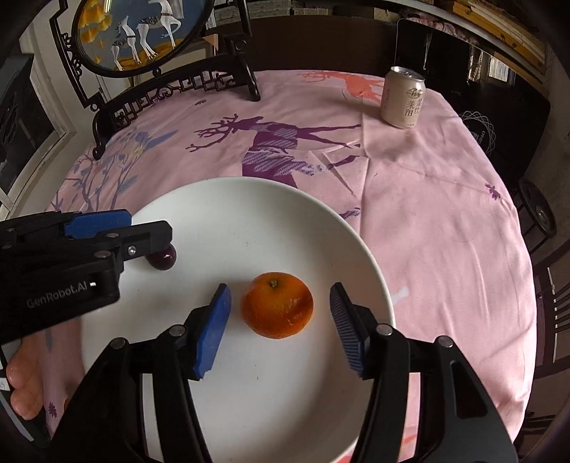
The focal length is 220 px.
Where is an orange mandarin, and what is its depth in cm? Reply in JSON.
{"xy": [277, 305], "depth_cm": 12.1}
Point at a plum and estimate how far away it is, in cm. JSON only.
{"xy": [164, 258], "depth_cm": 16.1}
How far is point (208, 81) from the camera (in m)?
0.358
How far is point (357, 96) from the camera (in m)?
0.332
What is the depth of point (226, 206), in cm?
18.8
